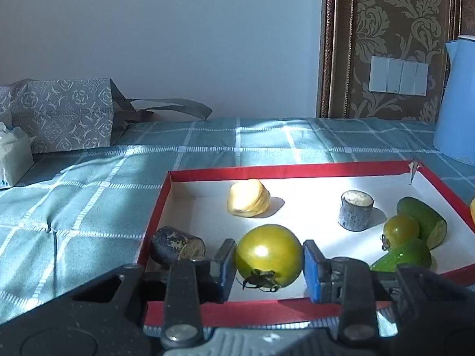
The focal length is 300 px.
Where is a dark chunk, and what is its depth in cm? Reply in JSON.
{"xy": [176, 247], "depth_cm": 21.8}
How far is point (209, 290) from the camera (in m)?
0.10
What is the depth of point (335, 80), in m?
0.68
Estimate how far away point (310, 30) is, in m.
0.69
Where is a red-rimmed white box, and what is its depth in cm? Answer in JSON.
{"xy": [361, 169], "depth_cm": 36.8}
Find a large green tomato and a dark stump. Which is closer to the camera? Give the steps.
Large green tomato: at (269, 254), depth ≈ 12.9 cm
Dark stump: at (355, 209), depth ≈ 28.2 cm
Compare the depths: 12.9 < 28.2
Answer: large green tomato
